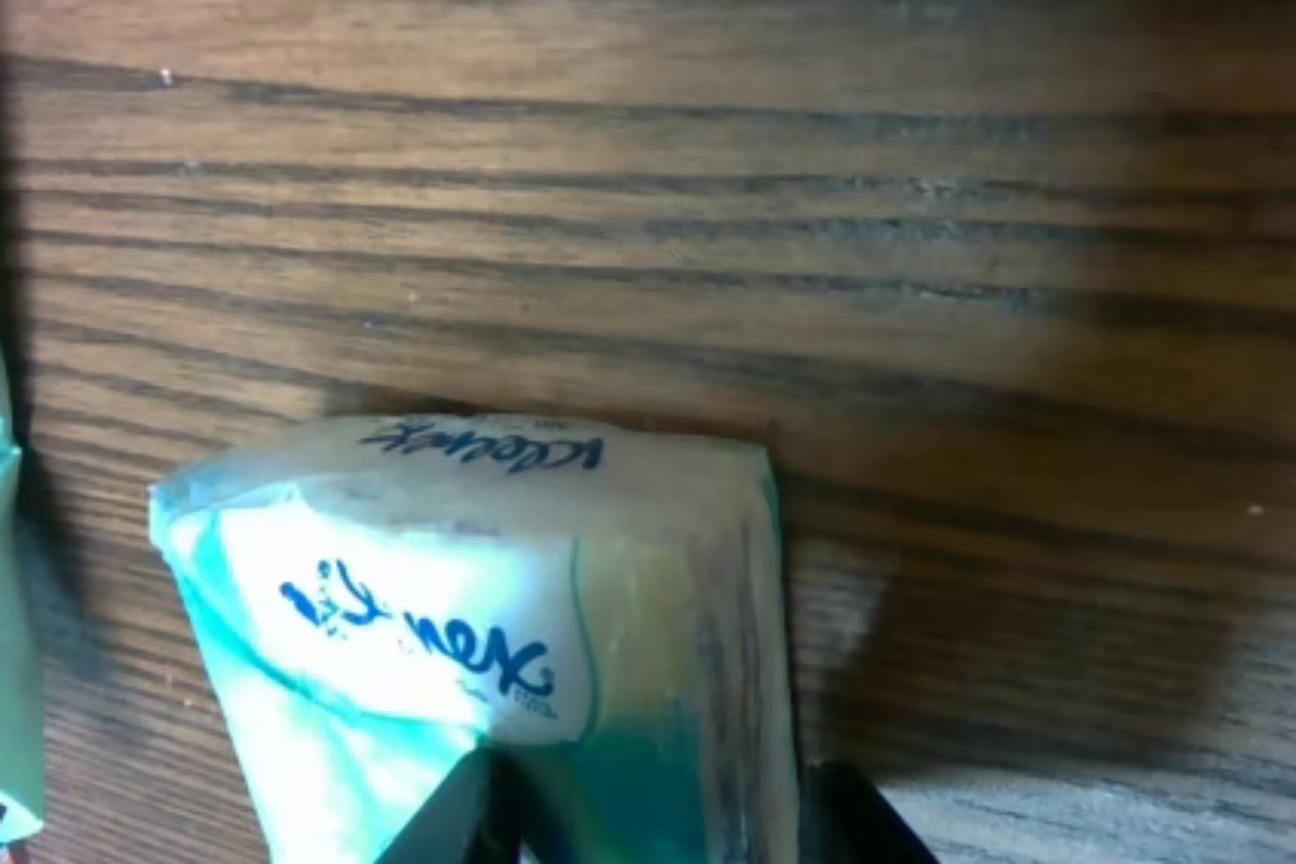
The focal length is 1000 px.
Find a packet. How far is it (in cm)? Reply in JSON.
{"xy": [476, 580], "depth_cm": 8.2}
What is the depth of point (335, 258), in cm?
10.0
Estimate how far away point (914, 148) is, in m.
0.076
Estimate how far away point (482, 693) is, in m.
0.085
